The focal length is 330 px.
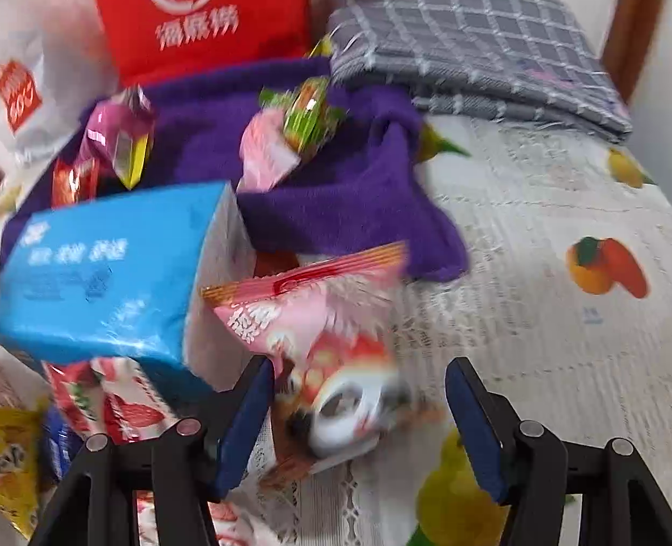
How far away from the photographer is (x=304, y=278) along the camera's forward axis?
0.107 meters

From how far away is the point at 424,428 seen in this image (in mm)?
129

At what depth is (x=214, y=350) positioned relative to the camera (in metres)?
0.119

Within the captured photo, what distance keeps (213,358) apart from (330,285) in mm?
55

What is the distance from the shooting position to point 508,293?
0.539ft

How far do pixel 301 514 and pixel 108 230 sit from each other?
0.488ft

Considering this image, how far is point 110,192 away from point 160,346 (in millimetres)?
187

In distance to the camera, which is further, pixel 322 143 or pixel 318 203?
pixel 322 143

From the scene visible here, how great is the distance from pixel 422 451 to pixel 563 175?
24.3 cm

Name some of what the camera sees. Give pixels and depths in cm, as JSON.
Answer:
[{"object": "blue tissue pack", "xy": [111, 277], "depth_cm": 11.1}, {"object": "folded checked cloth", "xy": [467, 56], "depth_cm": 23.6}, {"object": "pink panda snack bag", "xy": [324, 342], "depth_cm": 9.7}]

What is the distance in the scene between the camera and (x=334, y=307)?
9.9cm

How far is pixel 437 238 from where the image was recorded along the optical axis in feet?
0.549

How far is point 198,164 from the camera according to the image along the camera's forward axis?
9.31 inches

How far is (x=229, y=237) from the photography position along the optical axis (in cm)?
14.6

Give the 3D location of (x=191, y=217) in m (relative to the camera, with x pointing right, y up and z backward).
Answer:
(-0.060, 0.023, -0.128)

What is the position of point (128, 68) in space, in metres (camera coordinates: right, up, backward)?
(-0.245, 0.234, -0.274)

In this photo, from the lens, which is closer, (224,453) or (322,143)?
(224,453)

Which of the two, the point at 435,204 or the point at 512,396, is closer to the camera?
the point at 512,396
